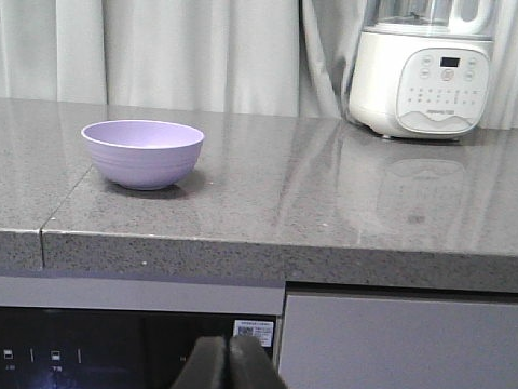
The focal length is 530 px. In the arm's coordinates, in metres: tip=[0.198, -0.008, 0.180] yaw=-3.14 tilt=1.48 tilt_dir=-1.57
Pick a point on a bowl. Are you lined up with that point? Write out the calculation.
Bowl: pixel (147, 156)
Where the gripper would land if it went straight down: below the image
Offset right in the image ≈ -0.072 m
Offset up in the image ≈ 0.424 m
Image right, in the arm's axes = (cos(yaw), sin(yaw)) = (cos(-3.14), sin(-3.14)) = (-1.000, -0.002)
Image up, in the arm's axes = (-sin(yaw), cos(yaw)) = (0.002, -1.000)
Move = offset right × image right + offset up × image up = -0.072 × (-1.000, -0.002) + 0.424 × (0.002, -1.000) = (0.073, -0.424) m
Goal = tip + move = (0.198, -0.008) + (0.073, -0.424) = (0.271, -0.432) m
Length of the move = √(0.073² + (-0.424)²) = 0.430 m
Lined up (within 0.02 m)? 0.430 ≥ 0.02, so no
